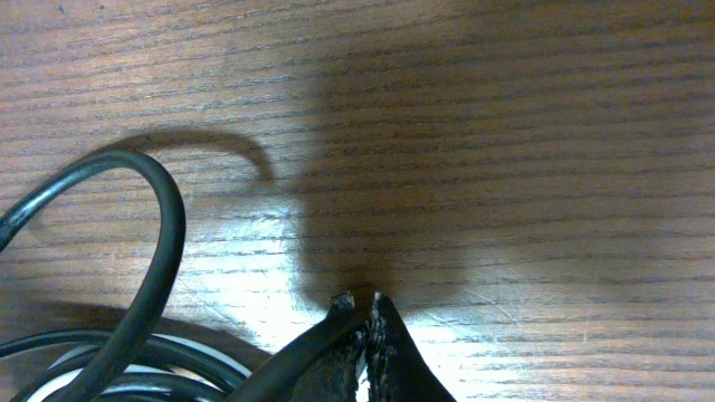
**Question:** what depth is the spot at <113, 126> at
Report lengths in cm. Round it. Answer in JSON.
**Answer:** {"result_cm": 9}

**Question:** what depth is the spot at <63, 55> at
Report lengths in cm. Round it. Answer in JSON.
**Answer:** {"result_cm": 9}

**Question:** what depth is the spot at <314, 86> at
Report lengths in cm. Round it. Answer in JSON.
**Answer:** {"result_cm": 8}

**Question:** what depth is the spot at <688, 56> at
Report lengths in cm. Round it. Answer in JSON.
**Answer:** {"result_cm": 7}

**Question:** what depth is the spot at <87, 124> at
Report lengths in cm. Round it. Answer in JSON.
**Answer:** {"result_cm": 9}

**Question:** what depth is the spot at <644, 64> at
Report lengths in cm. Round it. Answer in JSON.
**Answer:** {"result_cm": 8}

